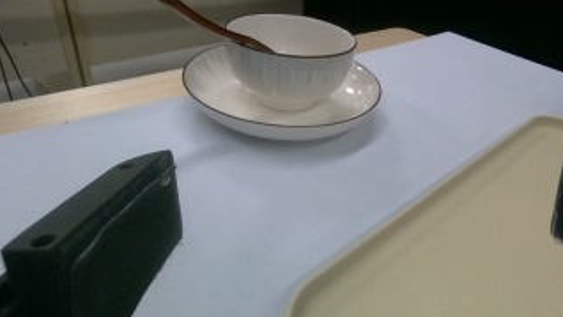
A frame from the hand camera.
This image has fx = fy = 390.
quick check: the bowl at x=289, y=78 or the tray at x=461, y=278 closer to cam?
Going with the tray.

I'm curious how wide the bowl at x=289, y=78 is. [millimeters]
Best guess: 100 mm.

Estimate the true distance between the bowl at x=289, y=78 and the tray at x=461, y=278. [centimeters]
Somewhere around 18.4 cm.

